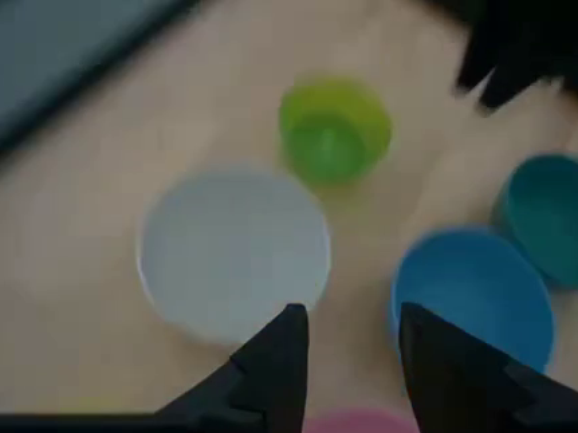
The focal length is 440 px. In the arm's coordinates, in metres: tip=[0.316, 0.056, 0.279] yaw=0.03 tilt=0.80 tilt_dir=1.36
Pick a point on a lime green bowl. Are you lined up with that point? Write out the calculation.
Lime green bowl: at (334, 118)
Going straight down, the gripper lands at: (251, 404)
Offset right in the picture ≈ 0.075 m
Offset up in the picture ≈ 0.307 m
Picture right, in the arm's axes = (cos(yaw), sin(yaw)) = (cos(0.03), sin(0.03)) = (1.000, 0.030)
Picture up, in the arm's axes = (-sin(yaw), cos(yaw)) = (-0.030, 1.000)
Move = offset right × picture right + offset up × picture up = 0.075 × (1.000, 0.030) + 0.307 × (-0.030, 1.000) = (0.066, 0.309) m
Target = tip + move = (0.316, 0.056) + (0.066, 0.309) = (0.382, 0.365) m
Distance to move = √(0.066² + 0.309²) = 0.316 m
Lined up (within 0.02 m)? 0.316 ≥ 0.02, so no
